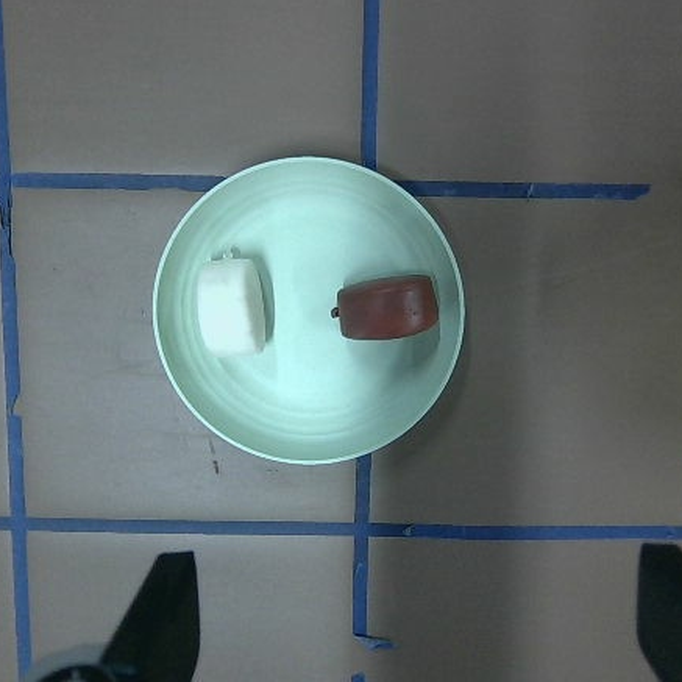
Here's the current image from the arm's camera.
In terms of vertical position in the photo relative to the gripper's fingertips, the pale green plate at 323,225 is further up.
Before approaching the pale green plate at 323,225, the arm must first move 1.4 in to the left and 3.0 in up.
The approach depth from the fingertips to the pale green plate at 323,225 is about 12.8 in.
